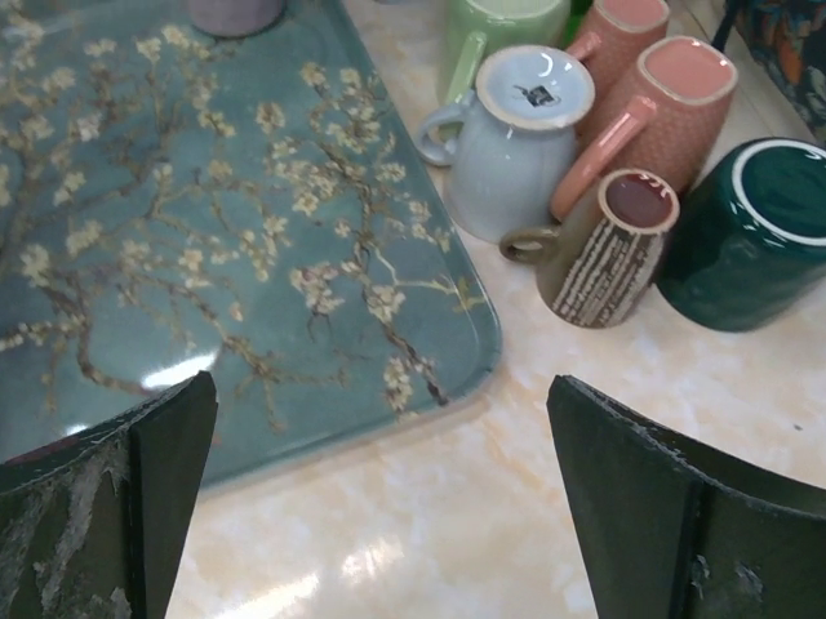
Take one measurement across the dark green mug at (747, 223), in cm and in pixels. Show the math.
Physical size ≈ 8.0 cm
Endpoints: (705, 181), (812, 288)
Size in the image = √((812 - 705)² + (288 - 181)²) = 151 px
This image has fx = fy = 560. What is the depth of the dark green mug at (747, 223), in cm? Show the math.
Depth = focal length · physical size / size in the image = 560 · 8.0 / 151 = 29.7 cm
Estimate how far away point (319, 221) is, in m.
0.374
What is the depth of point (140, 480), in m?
0.103
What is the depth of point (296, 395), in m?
0.322
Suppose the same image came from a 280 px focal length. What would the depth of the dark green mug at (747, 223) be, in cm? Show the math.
Depth = focal length · physical size / size in the image = 280 · 8.0 / 151 = 14.8 cm
